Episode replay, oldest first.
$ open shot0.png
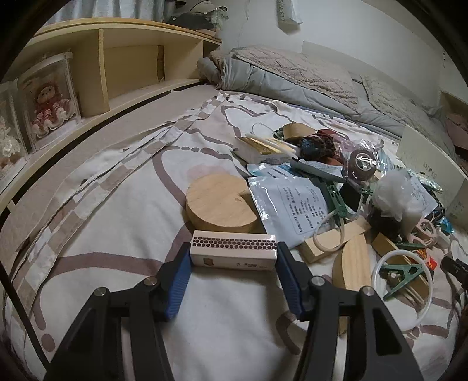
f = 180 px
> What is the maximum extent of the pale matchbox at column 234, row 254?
5.4 centimetres
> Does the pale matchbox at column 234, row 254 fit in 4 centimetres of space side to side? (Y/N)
Y
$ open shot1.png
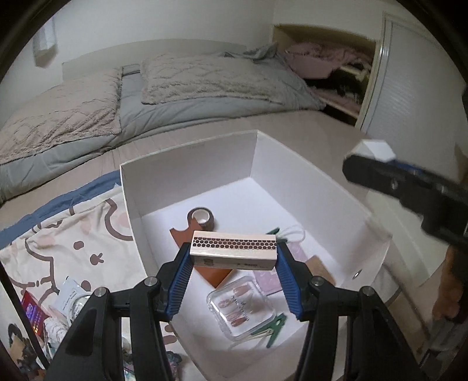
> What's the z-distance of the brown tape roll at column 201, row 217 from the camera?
29.9 centimetres
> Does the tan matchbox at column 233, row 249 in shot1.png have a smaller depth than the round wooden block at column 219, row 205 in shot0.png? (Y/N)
Y
